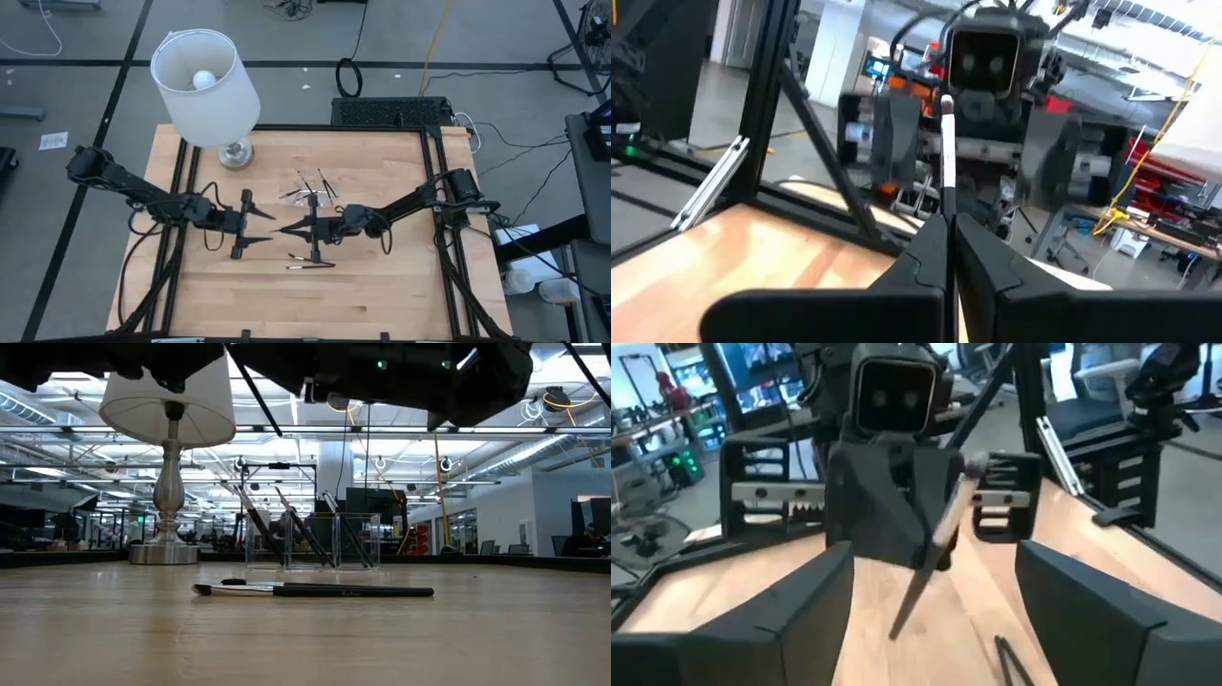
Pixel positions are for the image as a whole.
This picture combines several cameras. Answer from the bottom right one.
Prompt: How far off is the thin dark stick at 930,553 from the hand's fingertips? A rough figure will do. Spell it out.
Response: thirty-five millimetres

